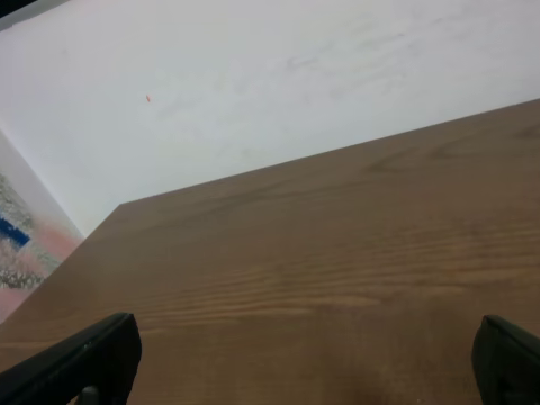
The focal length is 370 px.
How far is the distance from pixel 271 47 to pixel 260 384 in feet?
1.54

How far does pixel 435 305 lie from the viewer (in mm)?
279

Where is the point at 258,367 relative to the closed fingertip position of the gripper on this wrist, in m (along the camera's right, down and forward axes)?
(-0.017, 0.099, 0.201)

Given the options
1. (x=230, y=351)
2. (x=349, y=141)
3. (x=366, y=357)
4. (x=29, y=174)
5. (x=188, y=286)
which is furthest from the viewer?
(x=29, y=174)

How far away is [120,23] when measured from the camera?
1.942 feet

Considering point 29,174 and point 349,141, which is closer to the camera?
point 349,141

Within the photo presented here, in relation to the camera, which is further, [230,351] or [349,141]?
[349,141]

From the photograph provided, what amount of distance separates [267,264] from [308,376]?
0.502ft

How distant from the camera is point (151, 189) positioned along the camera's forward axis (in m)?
0.75

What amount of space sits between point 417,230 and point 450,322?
0.12 metres

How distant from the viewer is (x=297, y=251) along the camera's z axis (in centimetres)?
40.8

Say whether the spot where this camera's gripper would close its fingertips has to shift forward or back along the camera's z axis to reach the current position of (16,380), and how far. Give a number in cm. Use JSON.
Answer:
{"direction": "back", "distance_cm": 3.1}

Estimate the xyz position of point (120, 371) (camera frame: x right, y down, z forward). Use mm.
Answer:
(-36, 41, 90)

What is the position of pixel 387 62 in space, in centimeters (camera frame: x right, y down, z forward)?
(17.7, -21.1, 53.4)

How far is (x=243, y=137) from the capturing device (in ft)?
2.12

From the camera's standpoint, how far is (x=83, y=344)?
0.254 feet

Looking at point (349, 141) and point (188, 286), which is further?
point (349, 141)

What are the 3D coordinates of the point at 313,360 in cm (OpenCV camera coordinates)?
(3.4, 12.3, 28.1)

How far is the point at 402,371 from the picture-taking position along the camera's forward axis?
24.5 centimetres

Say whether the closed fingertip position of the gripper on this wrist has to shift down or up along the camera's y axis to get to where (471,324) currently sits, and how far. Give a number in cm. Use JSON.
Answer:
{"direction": "down", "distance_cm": 5.5}

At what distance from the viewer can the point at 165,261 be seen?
498 millimetres

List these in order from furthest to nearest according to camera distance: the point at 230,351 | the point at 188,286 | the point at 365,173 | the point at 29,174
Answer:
the point at 29,174, the point at 365,173, the point at 188,286, the point at 230,351

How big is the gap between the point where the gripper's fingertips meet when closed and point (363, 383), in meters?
0.19

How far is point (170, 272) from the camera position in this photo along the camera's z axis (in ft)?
1.54

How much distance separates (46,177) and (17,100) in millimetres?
156

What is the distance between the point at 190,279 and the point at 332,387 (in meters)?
0.23

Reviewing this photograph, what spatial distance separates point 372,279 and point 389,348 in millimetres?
75
